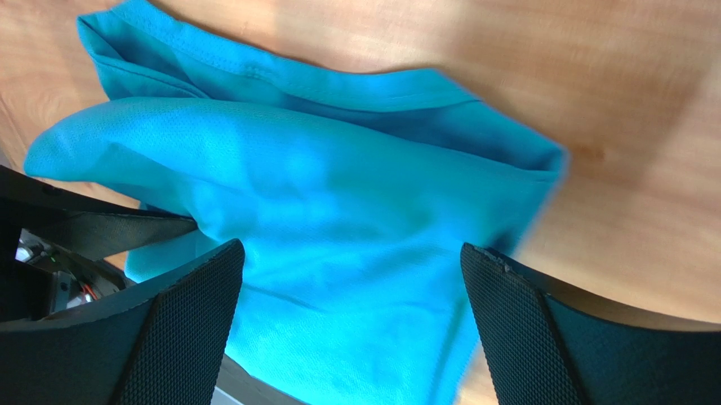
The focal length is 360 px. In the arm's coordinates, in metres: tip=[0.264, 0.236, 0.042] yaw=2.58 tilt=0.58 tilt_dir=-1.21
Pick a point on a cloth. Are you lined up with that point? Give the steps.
Cloth: pixel (359, 170)
Going straight down, the gripper lands at: (364, 231)
Gap right in the image ≈ -0.001 m
Gap up in the image ≈ 0.030 m
Image right, in the arm's axes = (cos(yaw), sin(yaw)) = (cos(2.58), sin(2.58)) = (-0.846, 0.533)
Image up, in the arm's axes = (-sin(yaw), cos(yaw)) = (-0.533, -0.846)
Move = gap right · image right + gap up · image up = -0.001 · (-0.846, 0.533) + 0.030 · (-0.533, -0.846) = (-0.015, -0.026) m
New position = tip + move = (0.264, 0.236) + (-0.015, -0.026) = (0.249, 0.210) m
Length of the move = √((-0.015)² + (-0.026)²) = 0.030 m
Lined up (within 0.02 m)? 0.030 ≥ 0.02, so no
